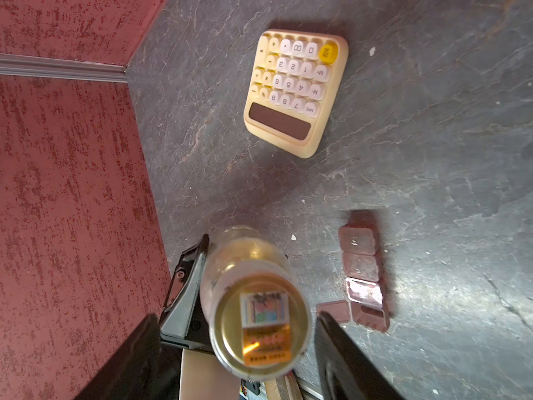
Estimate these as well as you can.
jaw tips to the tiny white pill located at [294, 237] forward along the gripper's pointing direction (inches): 9.5
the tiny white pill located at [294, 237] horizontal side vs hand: right
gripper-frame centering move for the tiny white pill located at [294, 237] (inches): right 3.7, then down 5.6
